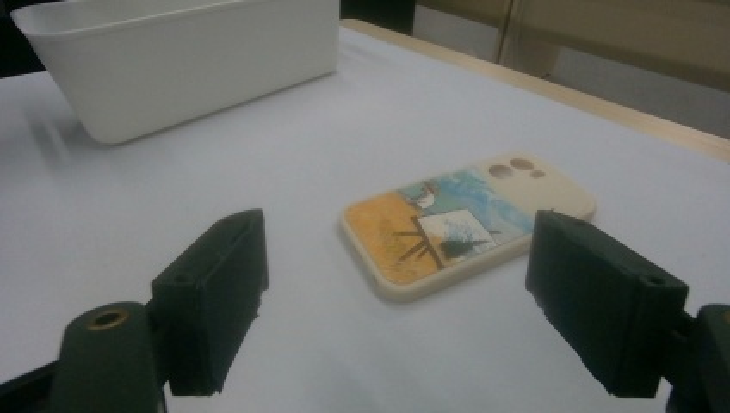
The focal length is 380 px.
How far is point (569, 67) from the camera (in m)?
2.20
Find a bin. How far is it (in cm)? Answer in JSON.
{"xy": [181, 59], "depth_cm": 31.6}
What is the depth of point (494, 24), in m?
1.72
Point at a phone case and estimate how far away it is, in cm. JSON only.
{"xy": [465, 224], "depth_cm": 23.4}
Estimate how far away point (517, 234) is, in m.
0.23
